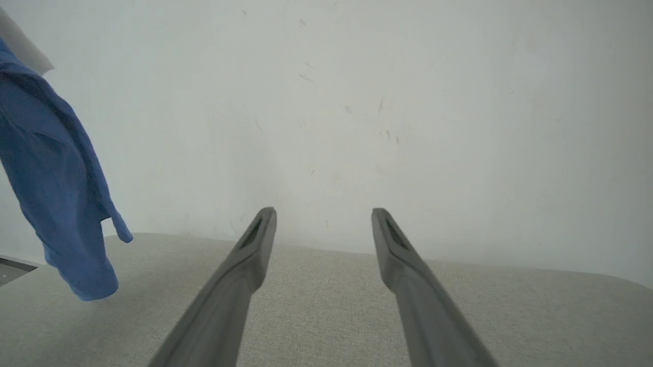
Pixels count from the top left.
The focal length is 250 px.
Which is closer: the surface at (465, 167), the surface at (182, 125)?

surface at (465, 167)

